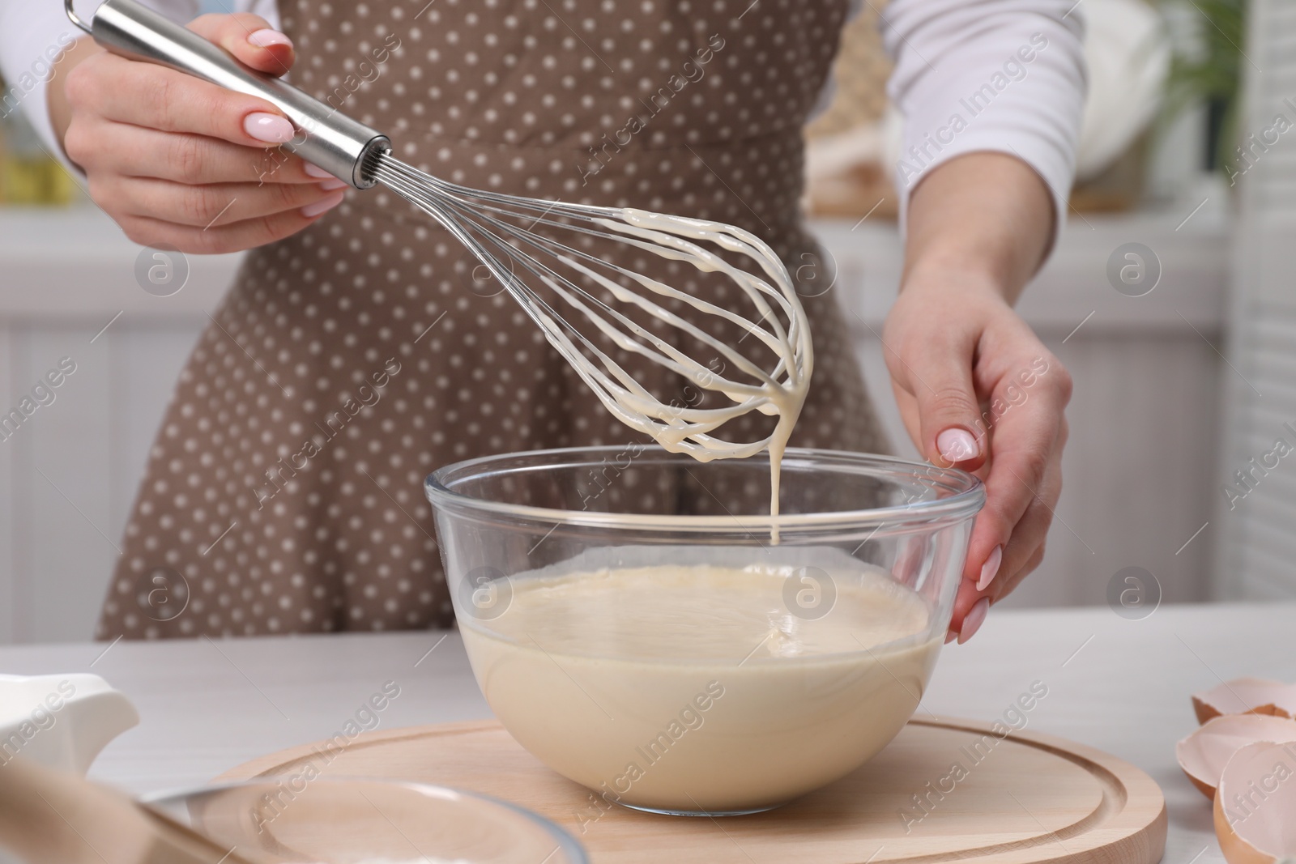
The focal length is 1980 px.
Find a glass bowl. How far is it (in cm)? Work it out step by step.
Position in the image: (703, 611)
Opposite edges: (454, 604), (948, 615)
Apparent span = √((948 - 454)² + (615 - 604)²) = 494 px
True span ≈ 18.8 cm
Distance = focal length × true span / apparent span = 1980 × 18.8 / 494 = 75.4 cm
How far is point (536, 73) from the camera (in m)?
1.072
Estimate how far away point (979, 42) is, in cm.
111.0
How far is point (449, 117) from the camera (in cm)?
107.7
